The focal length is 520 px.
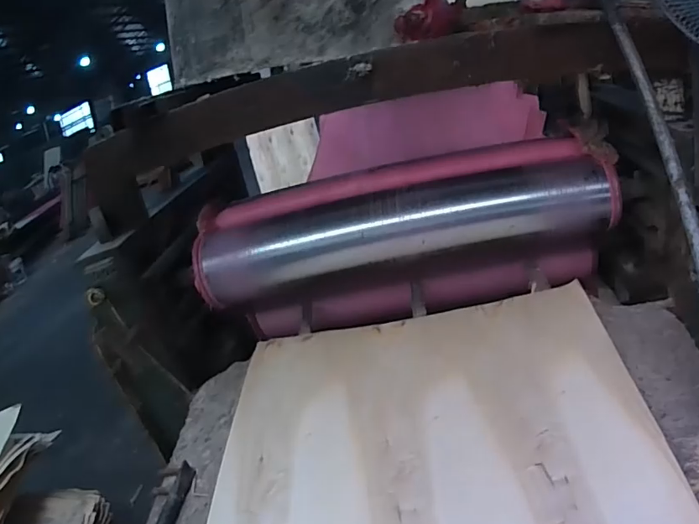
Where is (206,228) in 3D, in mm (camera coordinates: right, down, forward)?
(-409, -100, 1431)

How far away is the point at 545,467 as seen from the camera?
0.78 m

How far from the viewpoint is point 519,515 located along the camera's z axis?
70.6 cm

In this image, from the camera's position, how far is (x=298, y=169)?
5264mm

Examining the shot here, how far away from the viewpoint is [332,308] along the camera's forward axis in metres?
1.50

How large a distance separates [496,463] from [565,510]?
16.5 centimetres

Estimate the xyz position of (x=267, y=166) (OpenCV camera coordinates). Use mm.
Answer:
(-872, -979, 5231)

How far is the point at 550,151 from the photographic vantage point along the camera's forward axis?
1298 millimetres

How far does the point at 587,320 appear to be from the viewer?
1100mm

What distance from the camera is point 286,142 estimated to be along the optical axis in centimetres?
513.4

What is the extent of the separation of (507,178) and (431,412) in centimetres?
64.1

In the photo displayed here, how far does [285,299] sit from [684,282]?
117.4 cm

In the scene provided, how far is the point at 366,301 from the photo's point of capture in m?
1.47

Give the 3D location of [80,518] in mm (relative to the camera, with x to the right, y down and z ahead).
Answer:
(-821, 672, 1203)

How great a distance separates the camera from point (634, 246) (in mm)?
1437
